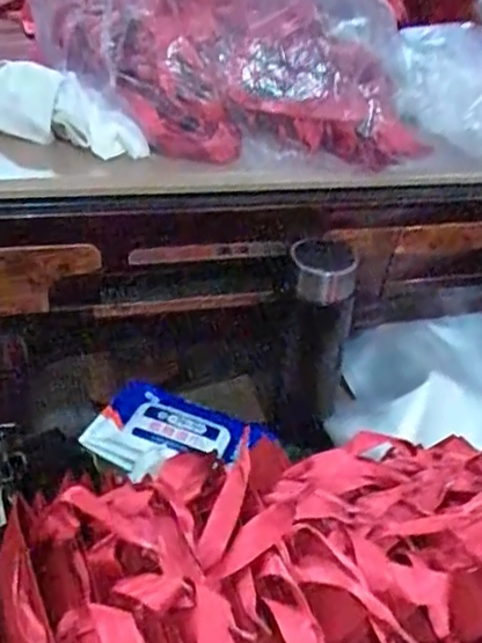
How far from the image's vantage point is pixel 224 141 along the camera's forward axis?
0.54 meters

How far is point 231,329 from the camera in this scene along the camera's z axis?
637 millimetres

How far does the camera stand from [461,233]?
0.62 m

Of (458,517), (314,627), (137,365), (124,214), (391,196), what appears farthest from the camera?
(137,365)

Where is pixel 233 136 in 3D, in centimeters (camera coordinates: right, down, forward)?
(-0.6, -15.3, 53.8)

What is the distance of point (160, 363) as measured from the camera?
0.66 metres

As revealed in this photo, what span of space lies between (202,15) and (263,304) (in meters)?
0.29

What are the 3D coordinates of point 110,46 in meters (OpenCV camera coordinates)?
(-0.105, -0.221, 0.520)

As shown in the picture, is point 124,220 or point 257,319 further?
point 257,319

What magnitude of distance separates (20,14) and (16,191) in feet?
1.00

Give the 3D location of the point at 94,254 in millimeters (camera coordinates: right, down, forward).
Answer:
(-121, -55, 539)

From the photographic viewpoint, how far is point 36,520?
1.392ft

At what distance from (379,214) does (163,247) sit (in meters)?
0.20

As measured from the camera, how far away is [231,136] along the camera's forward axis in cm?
53.6

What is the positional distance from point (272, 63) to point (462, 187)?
21.2 centimetres

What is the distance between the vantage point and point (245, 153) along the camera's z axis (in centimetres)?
54.6

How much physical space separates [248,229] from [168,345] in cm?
14.9

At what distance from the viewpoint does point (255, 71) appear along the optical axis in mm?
507

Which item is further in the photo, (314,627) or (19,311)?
(19,311)

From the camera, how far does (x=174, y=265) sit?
571mm

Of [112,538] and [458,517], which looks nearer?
[112,538]

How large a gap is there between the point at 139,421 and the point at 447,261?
13.24 inches

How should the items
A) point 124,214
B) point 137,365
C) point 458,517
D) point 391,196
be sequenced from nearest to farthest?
point 458,517 → point 124,214 → point 391,196 → point 137,365
